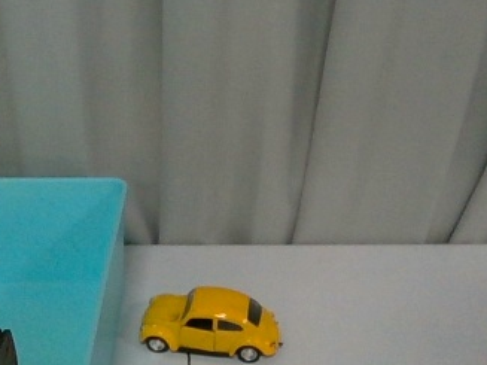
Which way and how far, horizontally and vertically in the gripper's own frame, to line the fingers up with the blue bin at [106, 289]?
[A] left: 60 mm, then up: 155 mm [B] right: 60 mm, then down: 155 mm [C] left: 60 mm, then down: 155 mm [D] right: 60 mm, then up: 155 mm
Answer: C
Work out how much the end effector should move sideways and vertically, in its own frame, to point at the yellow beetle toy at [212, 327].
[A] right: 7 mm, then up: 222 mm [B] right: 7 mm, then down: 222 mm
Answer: B
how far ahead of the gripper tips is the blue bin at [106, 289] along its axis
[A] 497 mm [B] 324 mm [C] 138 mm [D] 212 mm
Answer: D
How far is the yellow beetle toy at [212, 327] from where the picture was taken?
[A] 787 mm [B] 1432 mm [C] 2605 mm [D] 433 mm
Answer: D
